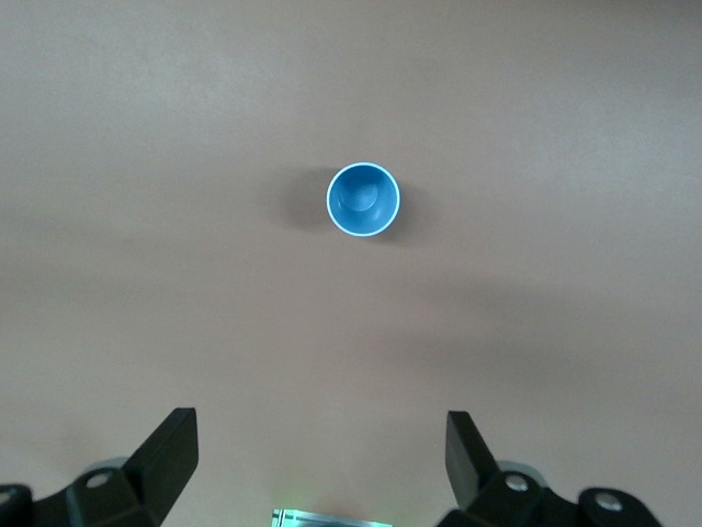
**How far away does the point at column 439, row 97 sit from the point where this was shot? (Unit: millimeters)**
around 524 mm

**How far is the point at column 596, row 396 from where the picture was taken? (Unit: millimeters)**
around 613 mm

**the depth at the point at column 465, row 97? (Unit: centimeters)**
around 52.4 cm

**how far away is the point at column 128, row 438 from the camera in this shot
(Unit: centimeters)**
around 63.3 cm

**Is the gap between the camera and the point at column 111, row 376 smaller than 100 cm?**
yep

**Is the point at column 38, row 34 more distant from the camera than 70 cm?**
nope

